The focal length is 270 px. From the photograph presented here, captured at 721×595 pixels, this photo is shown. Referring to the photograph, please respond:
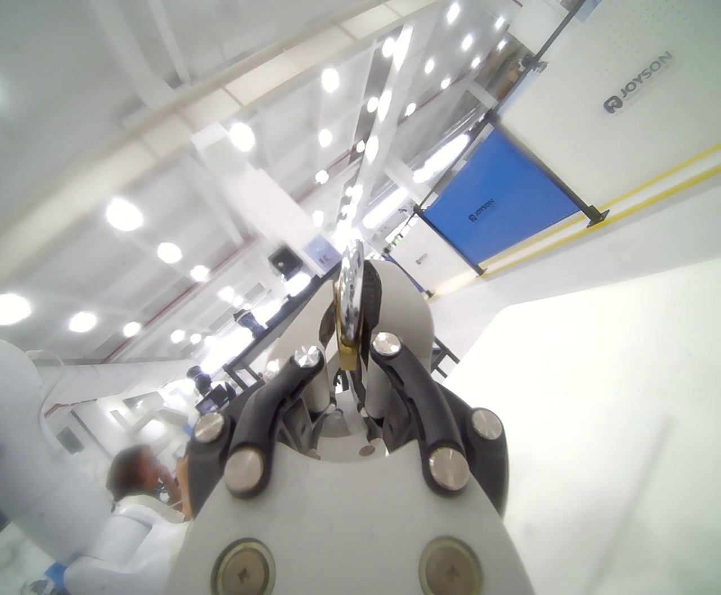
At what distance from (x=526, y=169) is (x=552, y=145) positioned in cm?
26.1

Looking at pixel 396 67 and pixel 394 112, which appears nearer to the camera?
pixel 396 67

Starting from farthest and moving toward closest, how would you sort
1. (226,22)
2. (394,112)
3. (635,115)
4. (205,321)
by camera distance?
(205,321), (394,112), (226,22), (635,115)

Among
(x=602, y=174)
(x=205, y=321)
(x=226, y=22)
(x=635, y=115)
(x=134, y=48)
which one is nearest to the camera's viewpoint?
(x=635, y=115)

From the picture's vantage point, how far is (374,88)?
4.885 m

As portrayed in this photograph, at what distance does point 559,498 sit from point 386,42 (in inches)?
226.55

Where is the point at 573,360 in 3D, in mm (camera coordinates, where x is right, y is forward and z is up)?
(312, 370, -104)

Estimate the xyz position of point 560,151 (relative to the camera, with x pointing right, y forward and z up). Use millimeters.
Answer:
(1488, 1861, 980)

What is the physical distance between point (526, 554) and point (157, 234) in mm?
5121

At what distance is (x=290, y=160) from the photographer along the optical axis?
475.0 centimetres

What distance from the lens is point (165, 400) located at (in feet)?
19.940

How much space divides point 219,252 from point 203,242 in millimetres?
575

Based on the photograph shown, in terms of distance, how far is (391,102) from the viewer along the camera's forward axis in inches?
186.88

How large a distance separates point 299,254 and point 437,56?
16.254ft

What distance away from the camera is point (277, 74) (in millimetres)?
3100

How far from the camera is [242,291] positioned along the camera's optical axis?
6.874 m

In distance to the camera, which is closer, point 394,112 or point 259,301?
point 394,112

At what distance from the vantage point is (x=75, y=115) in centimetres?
246.7

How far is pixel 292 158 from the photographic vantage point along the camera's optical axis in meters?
4.748

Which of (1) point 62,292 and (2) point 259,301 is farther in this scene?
(2) point 259,301

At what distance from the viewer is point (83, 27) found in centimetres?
200.6

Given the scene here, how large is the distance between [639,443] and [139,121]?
4105mm

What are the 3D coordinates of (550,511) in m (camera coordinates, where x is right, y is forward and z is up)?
(0.194, 0.247, -0.221)
